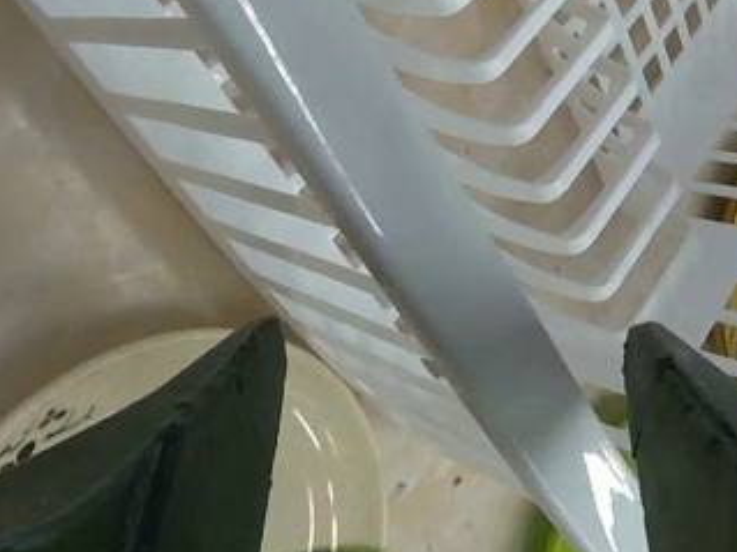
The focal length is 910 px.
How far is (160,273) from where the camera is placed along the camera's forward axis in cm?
25.7

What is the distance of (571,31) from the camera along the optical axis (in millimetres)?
337

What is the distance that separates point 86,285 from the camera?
0.245m

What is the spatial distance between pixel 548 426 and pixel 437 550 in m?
0.207

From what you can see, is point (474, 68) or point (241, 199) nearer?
point (241, 199)

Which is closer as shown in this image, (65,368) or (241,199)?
(241,199)

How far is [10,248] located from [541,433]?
14.3 centimetres

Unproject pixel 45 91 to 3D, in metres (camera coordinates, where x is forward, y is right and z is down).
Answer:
(0.230, -0.080, -0.046)

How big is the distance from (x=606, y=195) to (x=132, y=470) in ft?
0.891

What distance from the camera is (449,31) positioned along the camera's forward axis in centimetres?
30.8

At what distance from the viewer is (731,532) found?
9.2 cm

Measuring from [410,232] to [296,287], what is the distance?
0.109 metres

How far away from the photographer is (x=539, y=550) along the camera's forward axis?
0.395 metres

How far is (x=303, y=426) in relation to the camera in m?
0.293

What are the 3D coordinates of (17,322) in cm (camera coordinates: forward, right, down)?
(23.6, -8.8, 1.1)

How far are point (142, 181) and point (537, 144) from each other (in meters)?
0.161

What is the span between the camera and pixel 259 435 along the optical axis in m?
0.137

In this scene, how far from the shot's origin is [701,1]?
394 mm

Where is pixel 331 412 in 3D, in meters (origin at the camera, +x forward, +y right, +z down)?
(0.300, -0.011, 0.044)

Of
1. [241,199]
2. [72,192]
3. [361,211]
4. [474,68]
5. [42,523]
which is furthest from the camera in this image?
[474,68]

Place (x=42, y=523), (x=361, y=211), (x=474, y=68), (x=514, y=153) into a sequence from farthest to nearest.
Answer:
(x=514, y=153) > (x=474, y=68) > (x=361, y=211) > (x=42, y=523)

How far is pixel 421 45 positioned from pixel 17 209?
0.454 feet

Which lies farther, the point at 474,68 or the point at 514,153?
the point at 514,153
